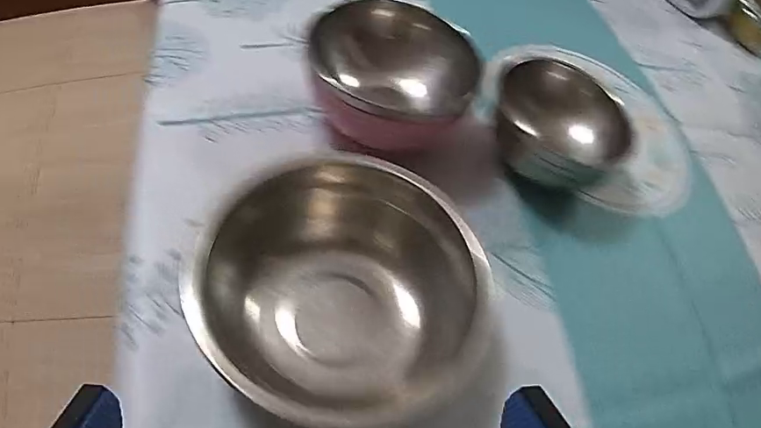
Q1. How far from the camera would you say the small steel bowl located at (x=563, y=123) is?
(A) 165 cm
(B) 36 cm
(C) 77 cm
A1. (B) 36 cm

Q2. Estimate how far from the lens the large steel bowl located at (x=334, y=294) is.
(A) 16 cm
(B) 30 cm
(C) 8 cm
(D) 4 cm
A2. (B) 30 cm

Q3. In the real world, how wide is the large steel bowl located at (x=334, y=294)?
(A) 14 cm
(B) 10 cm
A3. (A) 14 cm

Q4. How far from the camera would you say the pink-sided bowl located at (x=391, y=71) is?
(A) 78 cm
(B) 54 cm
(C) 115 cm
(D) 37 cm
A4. (D) 37 cm

